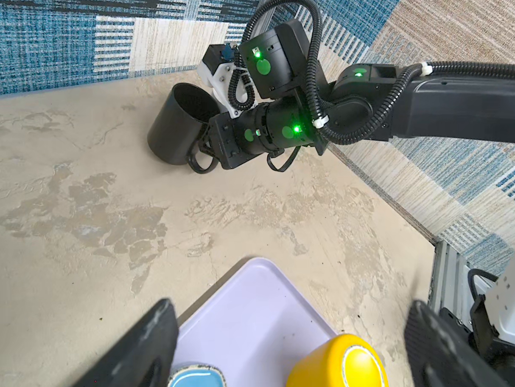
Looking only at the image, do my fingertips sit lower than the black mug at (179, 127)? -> yep
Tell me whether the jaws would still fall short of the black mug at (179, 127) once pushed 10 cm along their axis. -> yep
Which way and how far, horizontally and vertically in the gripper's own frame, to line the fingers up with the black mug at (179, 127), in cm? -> 16.8 cm to the left; 6.5 cm down
